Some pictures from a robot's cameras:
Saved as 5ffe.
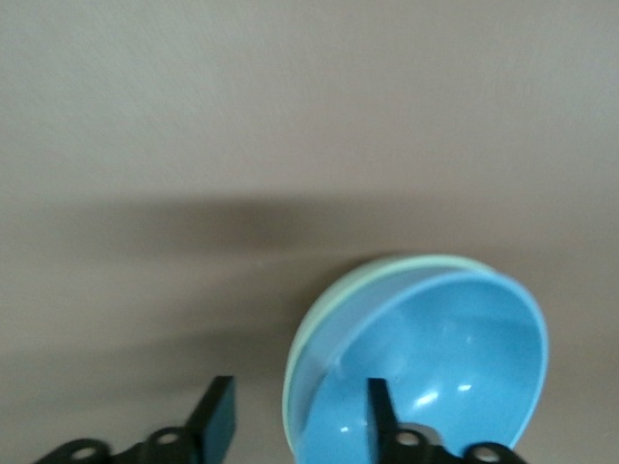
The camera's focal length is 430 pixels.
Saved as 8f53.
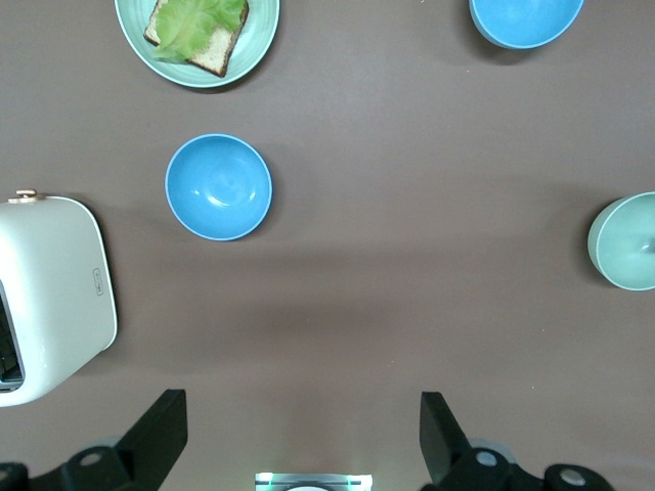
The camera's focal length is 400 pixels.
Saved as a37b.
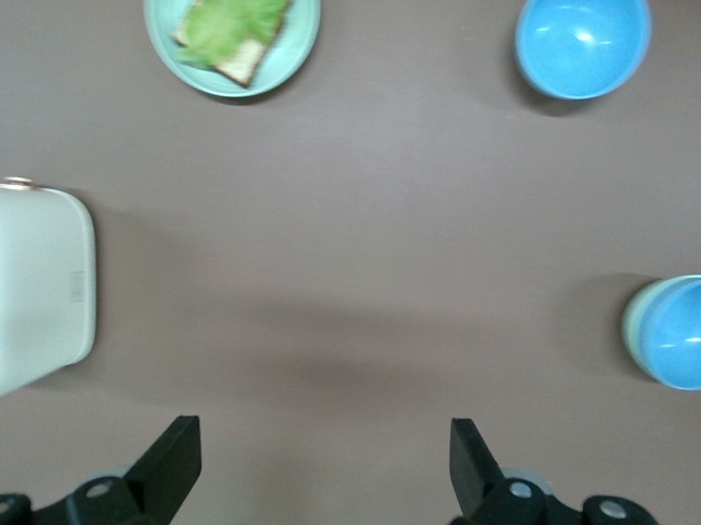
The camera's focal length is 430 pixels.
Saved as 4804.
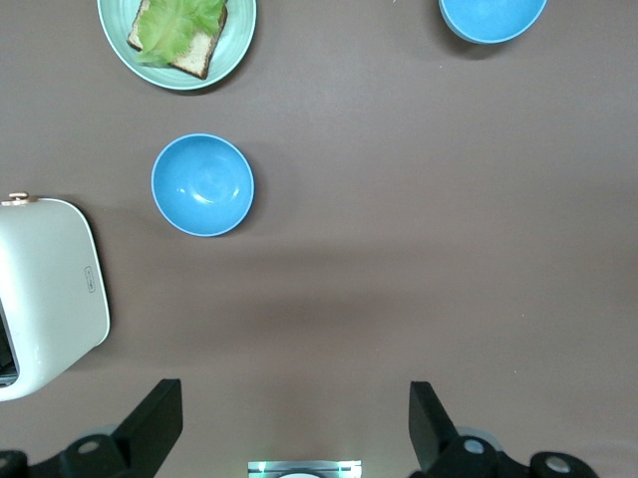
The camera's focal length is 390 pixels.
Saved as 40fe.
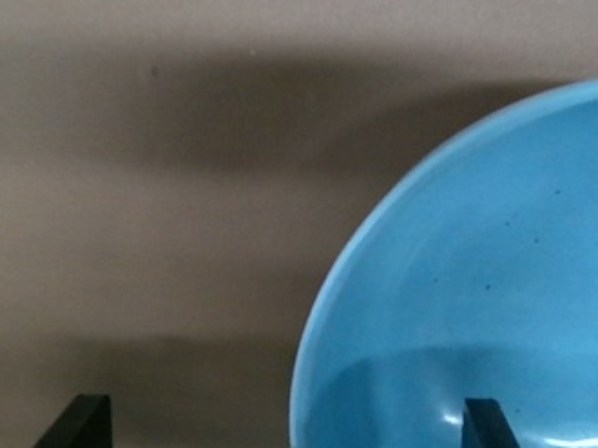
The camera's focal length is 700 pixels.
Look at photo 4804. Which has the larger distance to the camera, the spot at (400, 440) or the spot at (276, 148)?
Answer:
The spot at (400, 440)
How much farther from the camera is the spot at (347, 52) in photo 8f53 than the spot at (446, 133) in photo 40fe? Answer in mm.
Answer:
347 millimetres
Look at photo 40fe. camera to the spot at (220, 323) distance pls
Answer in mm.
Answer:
Roughly 190 millimetres
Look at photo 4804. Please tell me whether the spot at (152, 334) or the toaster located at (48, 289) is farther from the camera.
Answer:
The spot at (152, 334)
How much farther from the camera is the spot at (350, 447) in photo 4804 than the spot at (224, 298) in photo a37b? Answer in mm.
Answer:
96 millimetres
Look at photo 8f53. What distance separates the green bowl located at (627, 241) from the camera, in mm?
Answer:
Roughly 567 millimetres
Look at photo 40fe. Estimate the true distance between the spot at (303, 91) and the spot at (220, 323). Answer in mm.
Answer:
Roughly 66 millimetres
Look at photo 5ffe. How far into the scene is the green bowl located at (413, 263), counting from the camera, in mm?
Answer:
Roughly 218 millimetres
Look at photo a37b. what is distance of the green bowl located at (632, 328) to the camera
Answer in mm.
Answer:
Roughly 508 millimetres
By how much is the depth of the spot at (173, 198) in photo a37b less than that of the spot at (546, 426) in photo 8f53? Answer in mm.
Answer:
98 millimetres
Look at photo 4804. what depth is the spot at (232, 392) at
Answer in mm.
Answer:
Roughly 631 millimetres
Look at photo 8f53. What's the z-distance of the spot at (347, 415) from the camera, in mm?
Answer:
Roughly 634 millimetres
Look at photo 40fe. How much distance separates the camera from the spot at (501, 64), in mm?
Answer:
Roughly 160 millimetres
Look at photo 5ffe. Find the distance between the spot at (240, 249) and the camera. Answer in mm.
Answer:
Roughly 229 millimetres
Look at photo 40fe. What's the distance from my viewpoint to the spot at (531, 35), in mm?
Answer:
Roughly 158 millimetres
